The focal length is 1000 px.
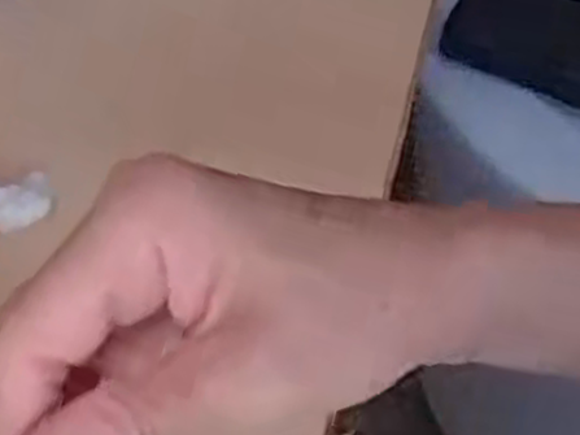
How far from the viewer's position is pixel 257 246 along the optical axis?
9.36 inches

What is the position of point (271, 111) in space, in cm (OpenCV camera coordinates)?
(-0.9, -5.2, 48.4)

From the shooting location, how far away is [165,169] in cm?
23.7

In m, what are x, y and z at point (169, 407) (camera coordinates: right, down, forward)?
(-0.027, 0.043, 0.225)

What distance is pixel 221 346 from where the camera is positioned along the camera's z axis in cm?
23.1

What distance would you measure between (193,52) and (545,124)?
234mm

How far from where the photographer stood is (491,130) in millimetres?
598

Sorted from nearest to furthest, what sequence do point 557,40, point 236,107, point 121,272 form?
point 121,272, point 236,107, point 557,40

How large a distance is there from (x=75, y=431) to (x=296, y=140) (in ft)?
0.926

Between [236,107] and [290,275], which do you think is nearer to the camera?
[290,275]

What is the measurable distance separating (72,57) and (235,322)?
31.6cm

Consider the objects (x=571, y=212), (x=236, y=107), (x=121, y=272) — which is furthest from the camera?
(x=236, y=107)

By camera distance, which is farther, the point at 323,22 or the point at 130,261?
the point at 323,22

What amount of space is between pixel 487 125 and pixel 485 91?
26 millimetres

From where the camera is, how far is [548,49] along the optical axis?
0.623m

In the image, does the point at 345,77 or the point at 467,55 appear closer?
the point at 345,77

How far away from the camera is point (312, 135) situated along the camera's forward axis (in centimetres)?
48.7

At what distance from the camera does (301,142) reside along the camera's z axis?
1.596ft

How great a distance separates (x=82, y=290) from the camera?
9.06 inches

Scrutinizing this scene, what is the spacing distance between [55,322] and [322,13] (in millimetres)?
297

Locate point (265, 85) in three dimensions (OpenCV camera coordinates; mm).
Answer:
(-12, -64, 484)

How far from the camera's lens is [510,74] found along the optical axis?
0.620 meters
